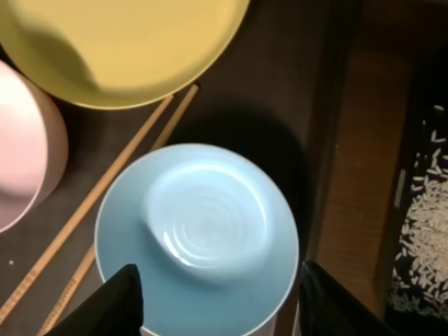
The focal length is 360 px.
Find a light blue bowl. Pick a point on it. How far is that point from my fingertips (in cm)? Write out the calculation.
Where the fingertips would meet: pixel (212, 294), depth ≈ 9.5 cm
Light blue bowl: pixel (200, 313), depth ≈ 23.5 cm
Ahead = object depth − fingertip depth = 23.5 − 9.5 = 14.0 cm
Right of the fingertips ≈ -0.8 cm
Down from the fingertips ≈ 6.4 cm
Straight-line distance = √(ahead² + right² + down²) = √(14.0² + (-0.8)² + 6.4²) = 15.4 cm
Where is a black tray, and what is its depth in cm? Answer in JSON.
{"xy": [262, 112], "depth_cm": 24.1}
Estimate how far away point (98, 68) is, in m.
0.25
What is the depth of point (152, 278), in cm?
24.4
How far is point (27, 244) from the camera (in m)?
0.27
